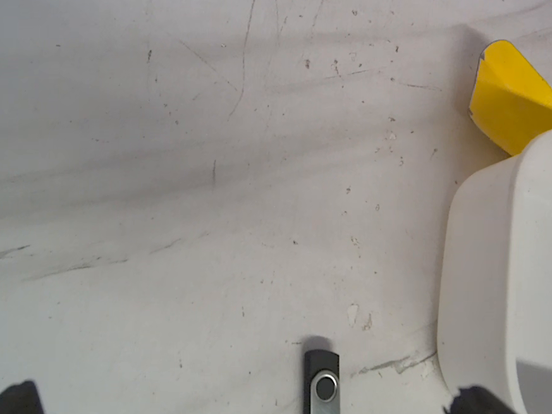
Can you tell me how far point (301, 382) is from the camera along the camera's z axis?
9.37 inches

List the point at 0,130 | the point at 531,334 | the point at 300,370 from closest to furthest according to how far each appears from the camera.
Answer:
the point at 0,130 → the point at 300,370 → the point at 531,334

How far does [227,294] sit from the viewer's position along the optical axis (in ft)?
0.756

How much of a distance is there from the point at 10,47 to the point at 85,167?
7.1 cm

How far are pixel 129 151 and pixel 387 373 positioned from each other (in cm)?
18.6

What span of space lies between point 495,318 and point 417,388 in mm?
64

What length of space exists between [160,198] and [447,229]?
0.176 meters

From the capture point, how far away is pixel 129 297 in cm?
21.4

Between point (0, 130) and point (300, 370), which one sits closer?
point (0, 130)

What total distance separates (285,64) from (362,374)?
175 mm

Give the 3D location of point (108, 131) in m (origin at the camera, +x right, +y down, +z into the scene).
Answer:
(-0.090, -0.038, 0.220)

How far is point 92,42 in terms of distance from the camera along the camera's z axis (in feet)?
0.731

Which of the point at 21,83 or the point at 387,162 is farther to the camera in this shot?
the point at 387,162

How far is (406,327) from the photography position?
10.36 inches

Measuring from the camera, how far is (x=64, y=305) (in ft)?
0.667

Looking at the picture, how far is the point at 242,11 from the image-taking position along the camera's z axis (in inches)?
10.06

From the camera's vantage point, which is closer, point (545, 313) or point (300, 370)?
point (300, 370)

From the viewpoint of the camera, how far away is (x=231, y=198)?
0.780 feet

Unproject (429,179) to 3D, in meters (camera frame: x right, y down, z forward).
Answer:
(0.098, -0.018, 0.284)

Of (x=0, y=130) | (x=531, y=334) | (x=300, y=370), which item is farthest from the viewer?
(x=531, y=334)

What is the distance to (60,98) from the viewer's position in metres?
0.214

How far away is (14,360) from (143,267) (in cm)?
6.7

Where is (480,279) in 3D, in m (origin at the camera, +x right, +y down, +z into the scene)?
(0.108, 0.035, 0.239)
